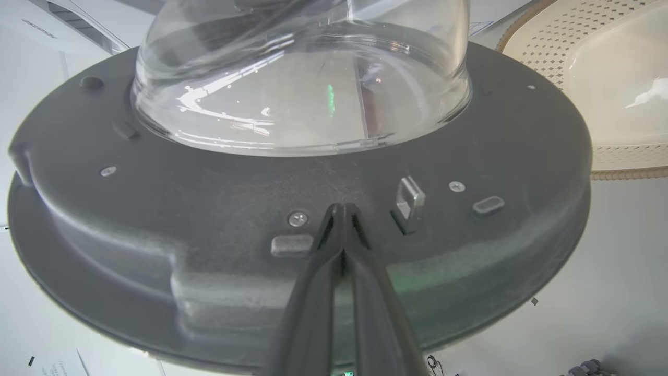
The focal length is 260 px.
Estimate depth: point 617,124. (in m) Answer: 0.293 m, roughly.
